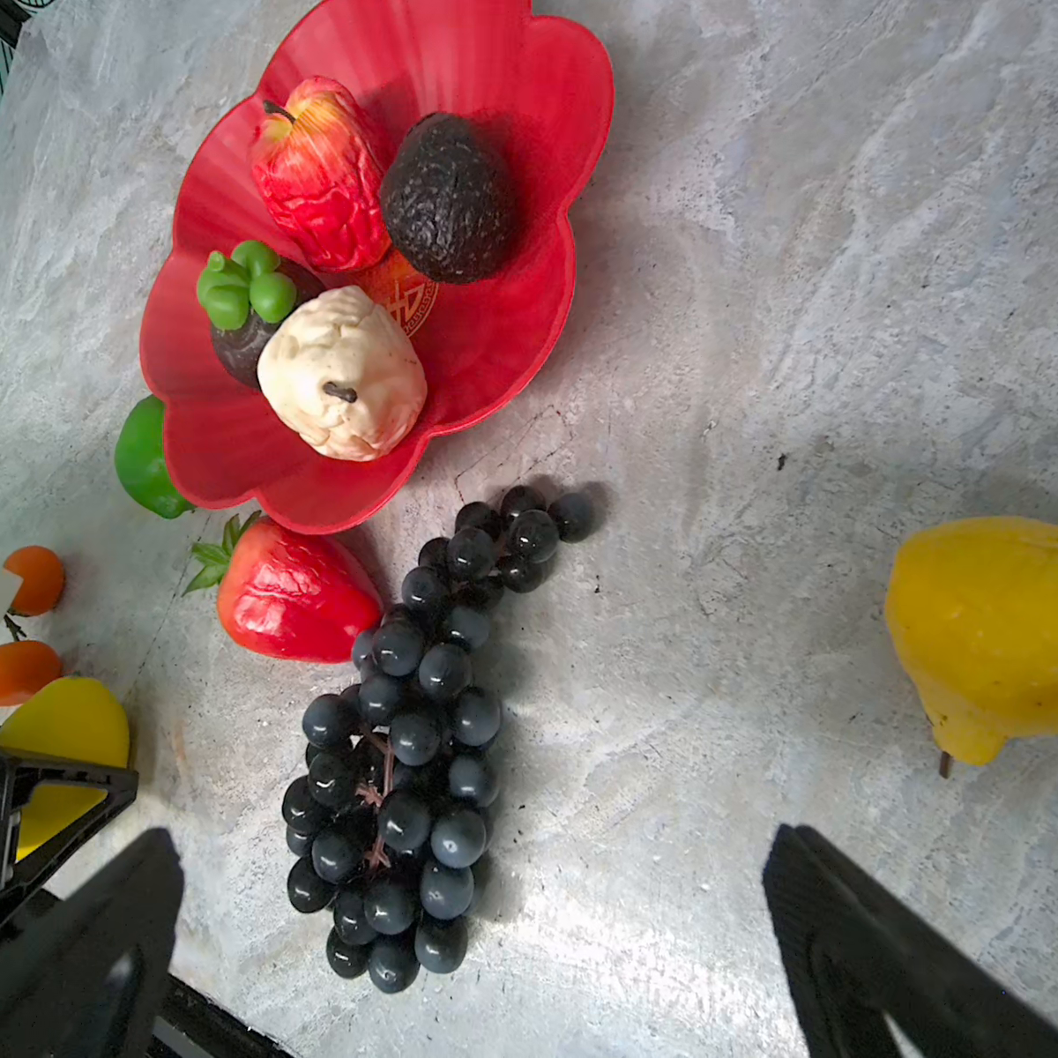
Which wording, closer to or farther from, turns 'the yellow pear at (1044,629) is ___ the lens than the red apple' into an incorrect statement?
farther from

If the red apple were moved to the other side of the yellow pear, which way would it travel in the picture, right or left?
right

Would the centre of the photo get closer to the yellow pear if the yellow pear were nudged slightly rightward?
no

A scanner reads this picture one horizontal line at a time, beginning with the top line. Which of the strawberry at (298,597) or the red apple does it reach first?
the red apple

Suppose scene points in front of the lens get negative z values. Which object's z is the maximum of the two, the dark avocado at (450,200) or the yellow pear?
the yellow pear

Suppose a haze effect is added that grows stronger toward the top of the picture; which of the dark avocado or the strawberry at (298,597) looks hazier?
the dark avocado

